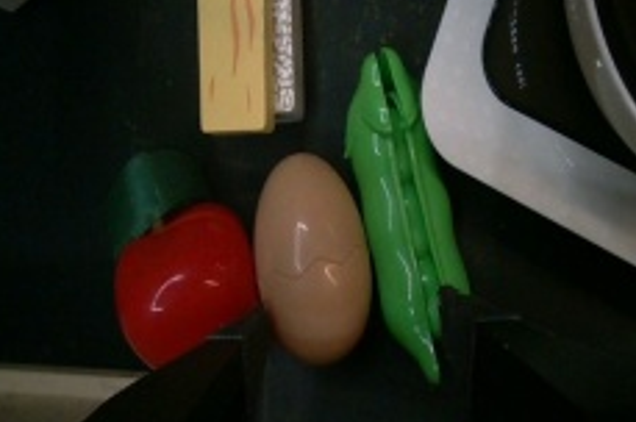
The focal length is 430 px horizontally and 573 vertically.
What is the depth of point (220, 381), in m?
0.10
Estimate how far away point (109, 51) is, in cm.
20.9
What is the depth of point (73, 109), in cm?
21.3
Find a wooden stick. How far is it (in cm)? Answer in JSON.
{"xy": [248, 6], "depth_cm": 16.1}
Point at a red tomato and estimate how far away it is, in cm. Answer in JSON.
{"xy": [181, 287], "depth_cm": 15.8}
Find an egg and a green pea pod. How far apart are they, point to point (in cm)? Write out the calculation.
Egg: pixel (315, 256), depth ≈ 14.6 cm
Green pea pod: pixel (406, 212), depth ≈ 16.0 cm
Difference across the image ≈ 3.6 cm
Depth difference = 16.0 - 14.6 = 1.4 cm
Straight-line distance = sqrt(difference across the image^2 + depth difference^2) = sqrt(3.6^2 + 1.4^2) = 3.9 cm
